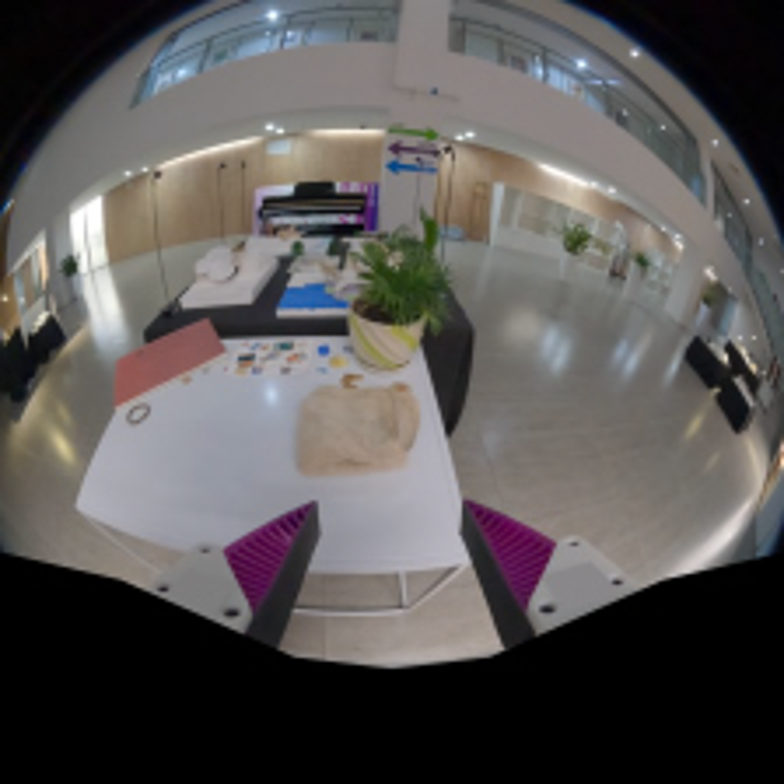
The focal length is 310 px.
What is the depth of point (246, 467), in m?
0.50
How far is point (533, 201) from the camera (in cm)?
472.5
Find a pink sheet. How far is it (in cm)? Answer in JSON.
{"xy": [166, 362], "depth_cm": 68.2}
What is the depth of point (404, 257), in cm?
60.3
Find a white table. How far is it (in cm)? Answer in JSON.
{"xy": [246, 456], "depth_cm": 51.7}
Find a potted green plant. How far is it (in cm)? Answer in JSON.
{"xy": [400, 288], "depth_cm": 59.5}
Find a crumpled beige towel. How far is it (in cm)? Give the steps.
Pixel: (358, 428)
Opposite edges: (295, 427), (418, 427)
Size in the image = 418 - 295 = 123 px
True size: about 23.4 cm
Depth = focal length * true size / size in the image = 310 * 23.4 / 123 = 59.0 cm
